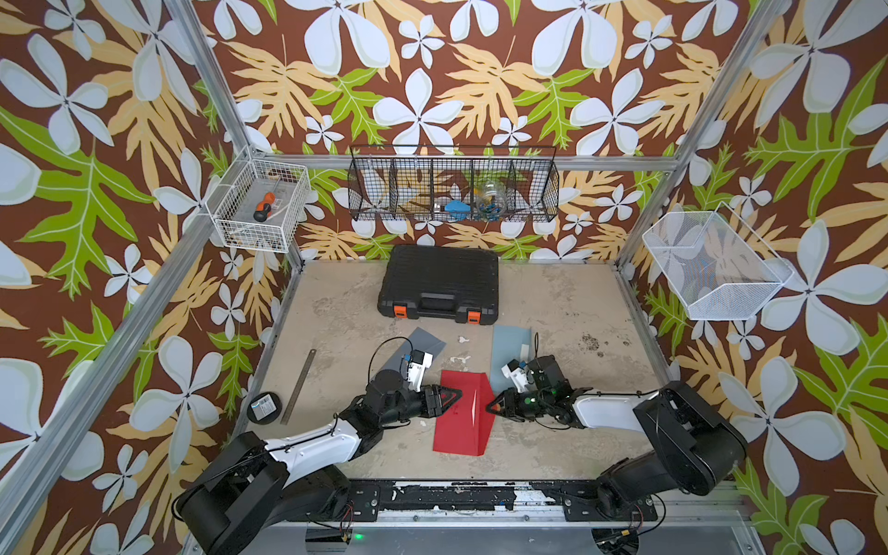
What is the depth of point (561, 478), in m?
0.795
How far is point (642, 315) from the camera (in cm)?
114.7
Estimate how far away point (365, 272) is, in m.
1.208
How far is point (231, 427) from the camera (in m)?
0.899
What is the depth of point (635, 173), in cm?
99.7
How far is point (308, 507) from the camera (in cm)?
59.4
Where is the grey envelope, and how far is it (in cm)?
(421, 341), 103.2 cm
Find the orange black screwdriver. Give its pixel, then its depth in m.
(263, 210), 0.812 m
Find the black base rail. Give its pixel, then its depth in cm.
(414, 501), 76.5 cm
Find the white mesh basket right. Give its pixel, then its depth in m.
(717, 266), 0.828 m
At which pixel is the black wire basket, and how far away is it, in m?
(403, 183), 0.998 m
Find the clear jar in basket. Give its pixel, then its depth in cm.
(490, 204), 98.3 cm
